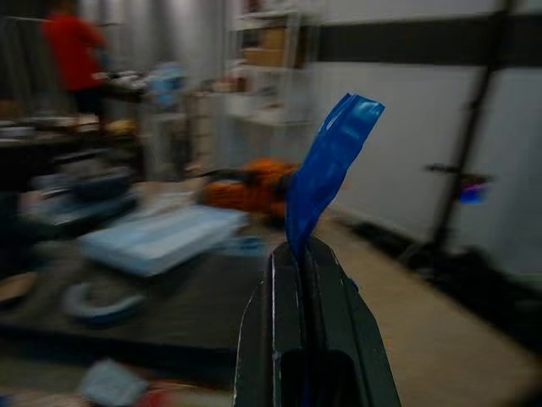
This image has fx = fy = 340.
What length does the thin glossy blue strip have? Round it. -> 4 cm or so.
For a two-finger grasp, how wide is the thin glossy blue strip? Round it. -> 1 cm or so.
